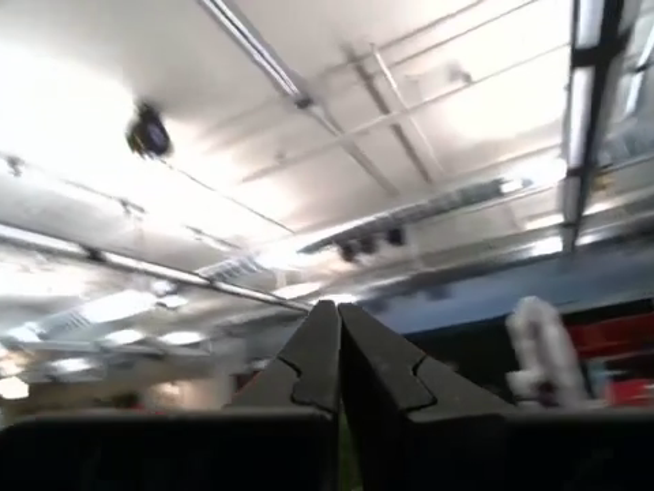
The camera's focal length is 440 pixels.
depth check: point (x=620, y=205) beyond the ceiling at (x=256, y=153)? (yes/no)
Not visible? Then just say "missing".
=> Yes
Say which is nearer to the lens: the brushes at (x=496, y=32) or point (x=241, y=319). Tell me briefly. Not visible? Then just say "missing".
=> missing
